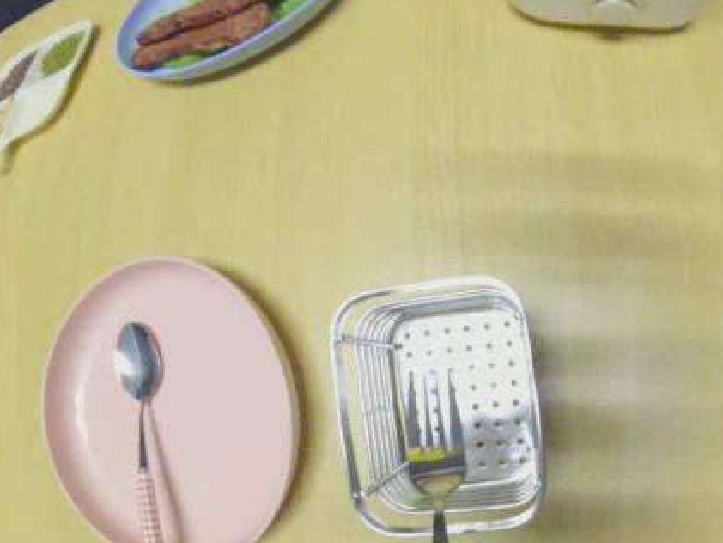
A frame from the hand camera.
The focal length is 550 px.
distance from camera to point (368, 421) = 28.6 centimetres.
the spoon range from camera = 32.4 centimetres.
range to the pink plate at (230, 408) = 32.1 centimetres.
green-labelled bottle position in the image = Green-labelled bottle not found.
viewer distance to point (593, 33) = 33.4 centimetres.
